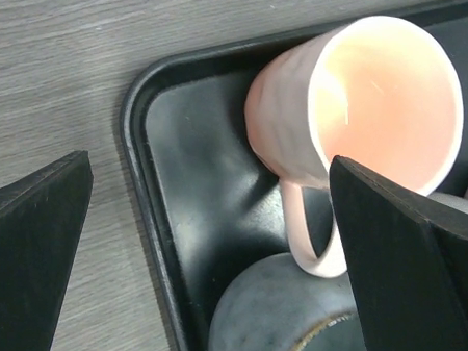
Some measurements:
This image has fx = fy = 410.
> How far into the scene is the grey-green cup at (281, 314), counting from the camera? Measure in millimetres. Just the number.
176
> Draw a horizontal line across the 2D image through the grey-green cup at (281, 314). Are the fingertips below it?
no
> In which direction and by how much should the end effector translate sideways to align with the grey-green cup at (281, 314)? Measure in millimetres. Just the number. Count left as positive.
-31
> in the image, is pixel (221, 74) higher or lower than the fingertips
higher
